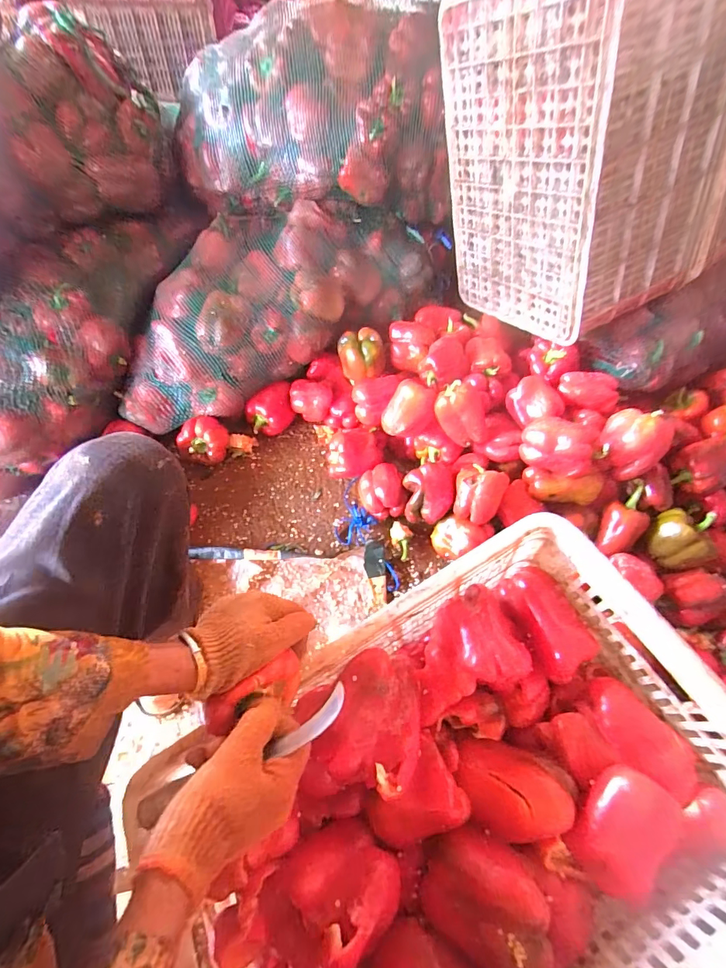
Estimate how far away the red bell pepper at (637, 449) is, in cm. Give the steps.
Edge pixels: (599, 436), (674, 436)
Real size ≈ 13.2 cm
Size in pixels = 674 - 599 = 75 px
Focal length ≈ 430 px
Depth = focal length × real size / size in pixels = 430 × 13.2 / 75 = 75.7 cm
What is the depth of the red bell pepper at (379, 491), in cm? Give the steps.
Edge pixels: (381, 462), (381, 521)
Real size ≈ 11.1 cm
Size in pixels = 521 - 462 = 59 px
Depth = focal length × real size / size in pixels = 430 × 11.1 / 59 = 80.9 cm
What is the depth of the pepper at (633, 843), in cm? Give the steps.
Edge pixels: (660, 786), (597, 887)
Real size ≈ 11.2 cm
Size in pixels = √((660 - 597)² + (887 - 786)²) = 119 px
Depth = focal length × real size / size in pixels = 430 × 11.2 / 119 = 40.5 cm
